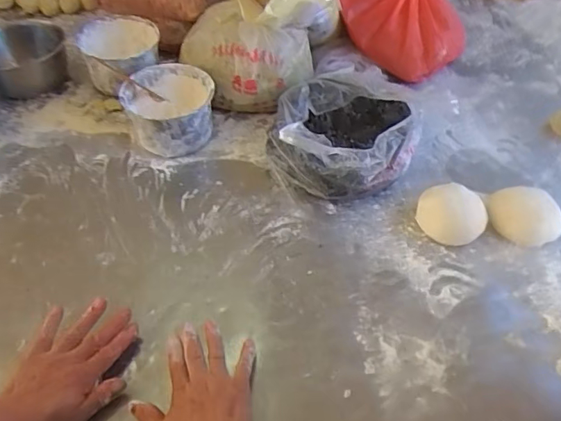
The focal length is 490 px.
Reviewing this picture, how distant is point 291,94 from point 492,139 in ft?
1.232

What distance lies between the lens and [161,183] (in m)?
0.827

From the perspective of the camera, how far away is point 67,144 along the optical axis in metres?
0.875

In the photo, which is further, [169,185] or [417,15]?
[417,15]

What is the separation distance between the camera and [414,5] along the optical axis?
39.50 inches

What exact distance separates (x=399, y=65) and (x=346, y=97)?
0.194m

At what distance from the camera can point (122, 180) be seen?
828 mm

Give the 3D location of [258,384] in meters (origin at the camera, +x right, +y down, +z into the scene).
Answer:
(-0.027, 0.214, 0.607)

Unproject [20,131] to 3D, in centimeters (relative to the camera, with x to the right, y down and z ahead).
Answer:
(-47.6, -14.4, 90.6)

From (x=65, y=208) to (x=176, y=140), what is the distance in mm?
207

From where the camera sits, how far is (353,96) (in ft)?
2.817

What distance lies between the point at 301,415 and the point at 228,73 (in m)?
0.582

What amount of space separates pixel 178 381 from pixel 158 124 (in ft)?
1.373

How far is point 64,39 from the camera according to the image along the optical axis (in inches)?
37.81

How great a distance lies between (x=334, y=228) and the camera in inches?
30.06

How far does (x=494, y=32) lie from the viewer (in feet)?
3.660

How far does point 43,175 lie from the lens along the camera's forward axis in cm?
82.9

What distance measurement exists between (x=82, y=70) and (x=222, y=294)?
0.573 meters

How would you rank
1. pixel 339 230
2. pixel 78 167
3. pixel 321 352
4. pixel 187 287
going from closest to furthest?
1. pixel 321 352
2. pixel 187 287
3. pixel 339 230
4. pixel 78 167

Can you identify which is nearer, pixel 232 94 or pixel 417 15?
pixel 232 94

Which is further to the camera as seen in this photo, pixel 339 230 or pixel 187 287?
pixel 339 230

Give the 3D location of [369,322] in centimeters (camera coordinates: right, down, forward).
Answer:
(11.9, 15.0, 66.2)

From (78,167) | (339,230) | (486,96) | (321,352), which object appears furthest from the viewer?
(486,96)
